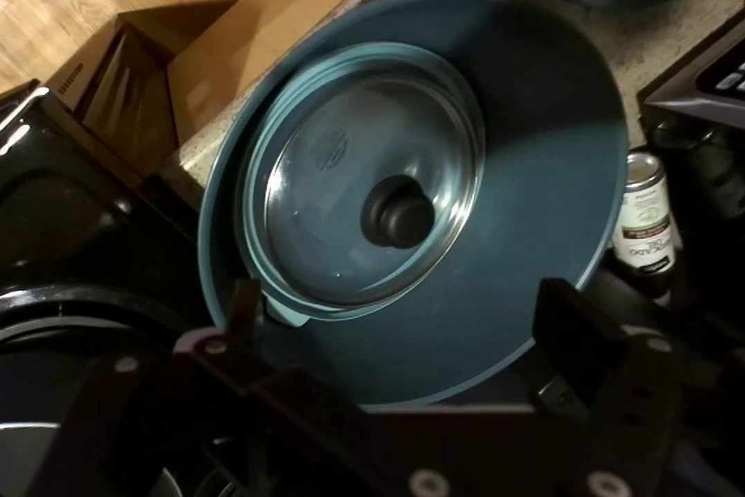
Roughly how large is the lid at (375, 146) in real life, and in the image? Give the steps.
Physical span ≈ 21.2 cm
Edge pixels: (294, 309), (424, 49)
Span in the image = √((424 − 294)² + (309 − 49)²) = 291 px
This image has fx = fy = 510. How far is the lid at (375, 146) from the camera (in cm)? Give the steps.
Distance from the camera = focal length × physical span ÷ span in the image = 510 × 21.2 ÷ 291 = 37.2 cm
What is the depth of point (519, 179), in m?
0.413
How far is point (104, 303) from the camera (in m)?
0.366
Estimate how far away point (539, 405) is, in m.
0.396
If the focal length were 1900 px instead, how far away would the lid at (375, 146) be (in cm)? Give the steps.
Distance from the camera = focal length × physical span ÷ span in the image = 1900 × 21.2 ÷ 291 = 138.4 cm
